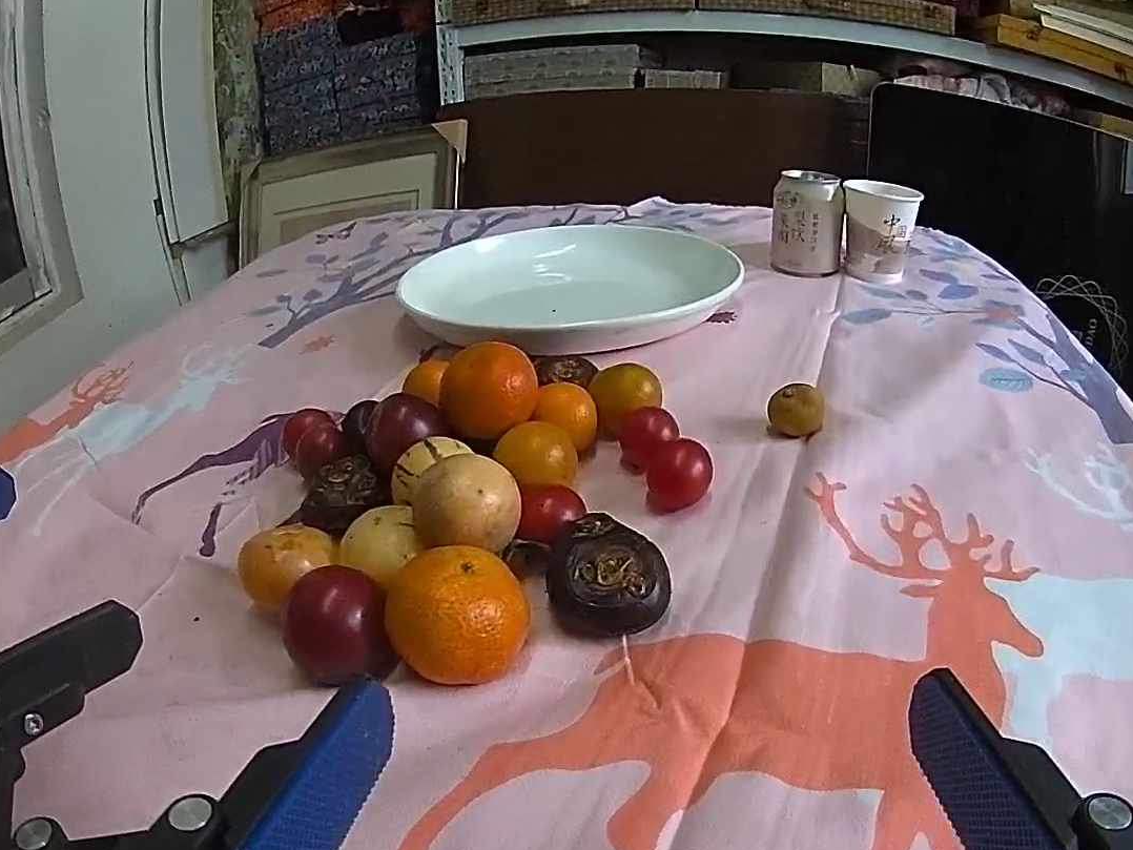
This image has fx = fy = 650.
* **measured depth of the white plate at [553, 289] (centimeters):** 49
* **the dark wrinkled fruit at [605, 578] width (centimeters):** 4
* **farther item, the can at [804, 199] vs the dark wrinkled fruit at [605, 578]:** can
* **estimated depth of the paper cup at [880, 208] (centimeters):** 48
